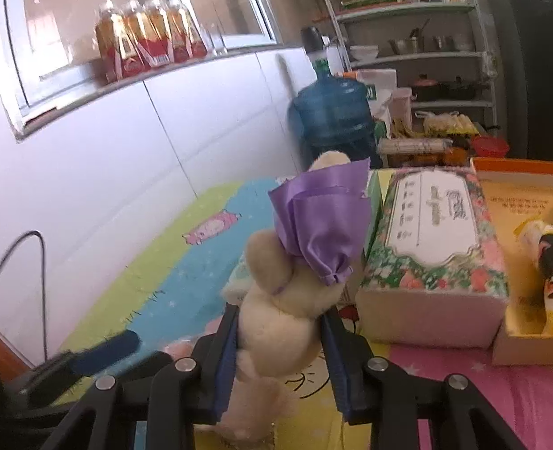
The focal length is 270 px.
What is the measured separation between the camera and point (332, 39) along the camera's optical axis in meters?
1.541

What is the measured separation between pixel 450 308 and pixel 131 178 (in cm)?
46.8

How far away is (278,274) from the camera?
103 millimetres

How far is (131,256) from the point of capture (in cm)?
40.7

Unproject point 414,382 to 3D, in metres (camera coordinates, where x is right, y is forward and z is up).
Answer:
(0.042, 0.065, -0.047)

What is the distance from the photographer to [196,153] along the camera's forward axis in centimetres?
54.8

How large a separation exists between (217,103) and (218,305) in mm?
522

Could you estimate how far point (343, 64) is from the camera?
5.155 feet

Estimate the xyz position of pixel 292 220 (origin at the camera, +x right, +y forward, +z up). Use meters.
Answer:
(0.005, 0.094, 0.001)

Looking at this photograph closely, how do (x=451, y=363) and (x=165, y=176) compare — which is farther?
(x=165, y=176)

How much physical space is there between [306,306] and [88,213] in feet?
1.276

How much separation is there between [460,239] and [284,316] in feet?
0.348

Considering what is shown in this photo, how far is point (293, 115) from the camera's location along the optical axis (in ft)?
3.056

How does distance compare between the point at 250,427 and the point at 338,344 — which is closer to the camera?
the point at 338,344

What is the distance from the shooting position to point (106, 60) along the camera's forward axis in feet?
1.195

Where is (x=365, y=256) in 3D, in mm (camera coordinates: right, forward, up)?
(54, 159, -19)

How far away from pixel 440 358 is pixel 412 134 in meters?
1.264

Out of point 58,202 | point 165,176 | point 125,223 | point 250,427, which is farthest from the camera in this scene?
point 165,176

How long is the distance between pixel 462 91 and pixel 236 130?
1.645 meters

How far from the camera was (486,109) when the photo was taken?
136.9 cm

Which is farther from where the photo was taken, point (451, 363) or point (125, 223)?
point (125, 223)

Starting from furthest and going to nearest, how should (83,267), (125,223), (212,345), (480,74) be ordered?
(480,74)
(125,223)
(83,267)
(212,345)

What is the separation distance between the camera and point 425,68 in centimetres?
157.0
